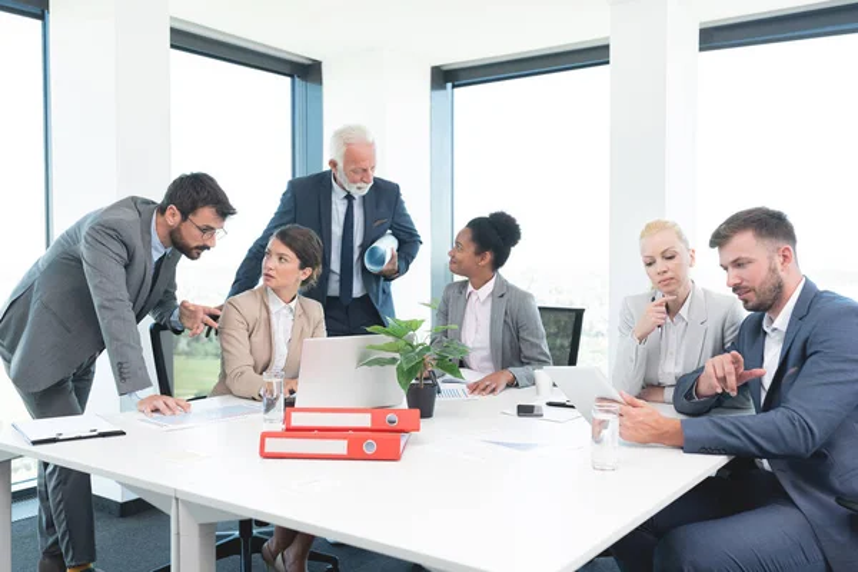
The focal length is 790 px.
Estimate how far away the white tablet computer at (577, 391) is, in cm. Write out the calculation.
Edge pixels: (544, 367), (590, 420)
Actual size ~ 18.6 cm
Apparent size = sqrt((590 - 544)**2 + (420 - 367)**2) = 70 px
Depth = focal length * actual size / apparent size = 790 * 18.6 / 70 = 209.9 cm
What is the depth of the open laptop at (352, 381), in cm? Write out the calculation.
Edge pixels: (295, 394), (405, 394)
Actual size ~ 32.7 cm
Apparent size = 405 - 295 = 110 px
Depth = focal length * actual size / apparent size = 790 * 32.7 / 110 = 234.8 cm
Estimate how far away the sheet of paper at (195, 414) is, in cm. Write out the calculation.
Edge pixels: (150, 424), (259, 406)
Actual size ~ 34.2 cm
Apparent size = sqrt((259 - 150)**2 + (424 - 406)**2) = 110 px
Depth = focal length * actual size / apparent size = 790 * 34.2 / 110 = 245.6 cm
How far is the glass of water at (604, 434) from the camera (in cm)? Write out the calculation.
Edge pixels: (605, 398), (604, 470)
Actual size ~ 17.0 cm
Apparent size = sqrt((605 - 604)**2 + (470 - 398)**2) = 72 px
Depth = focal length * actual size / apparent size = 790 * 17.0 / 72 = 186.5 cm
